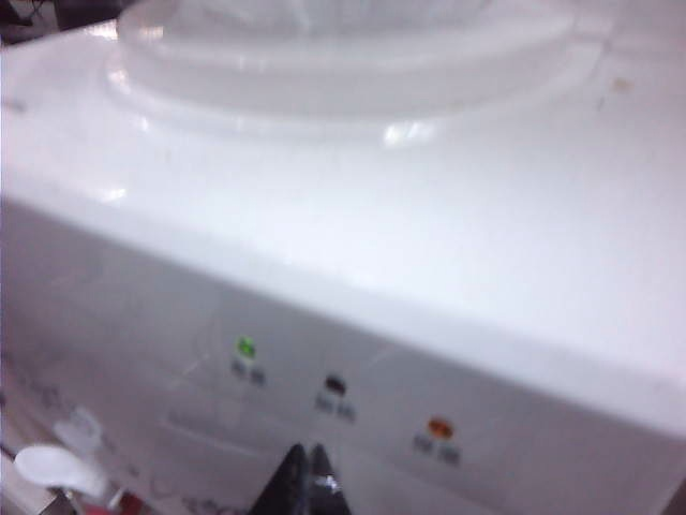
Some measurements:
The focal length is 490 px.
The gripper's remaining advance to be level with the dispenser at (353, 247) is 3 cm.
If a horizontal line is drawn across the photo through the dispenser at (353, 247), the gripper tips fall below it.
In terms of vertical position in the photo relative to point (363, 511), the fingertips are further up.
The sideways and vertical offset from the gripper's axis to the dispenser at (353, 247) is 1 cm right and 3 cm up.
